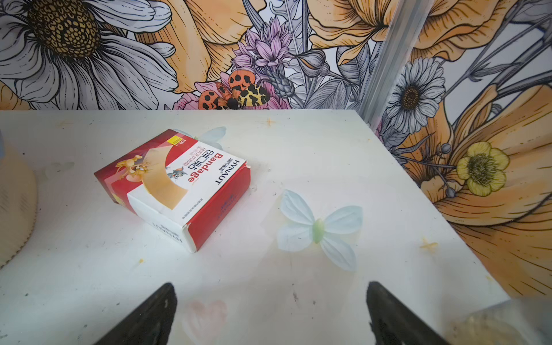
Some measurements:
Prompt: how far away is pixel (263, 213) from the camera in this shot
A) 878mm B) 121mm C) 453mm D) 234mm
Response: D

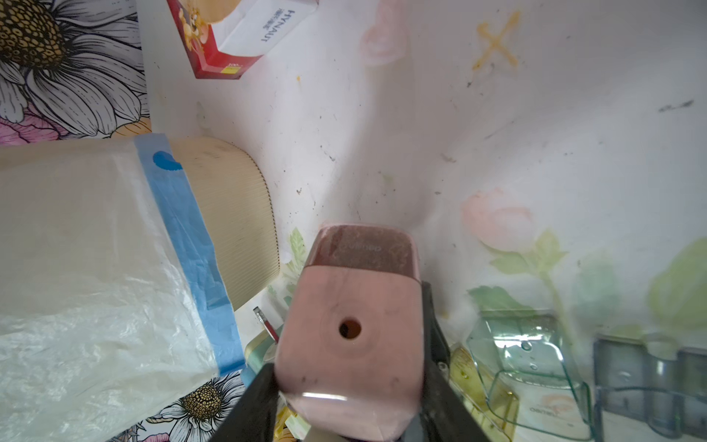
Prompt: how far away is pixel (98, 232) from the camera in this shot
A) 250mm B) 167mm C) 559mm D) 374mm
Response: B

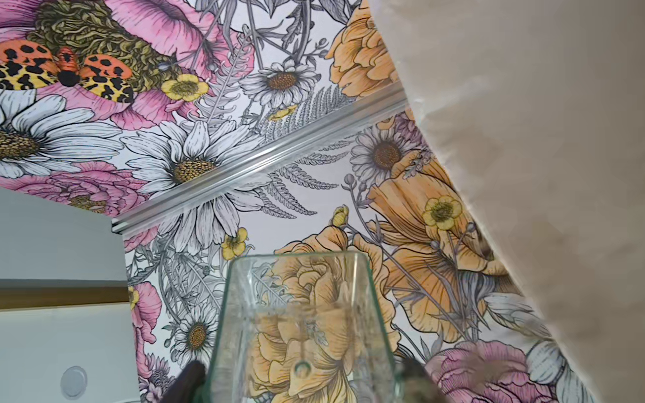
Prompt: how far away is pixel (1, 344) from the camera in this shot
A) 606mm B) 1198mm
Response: B

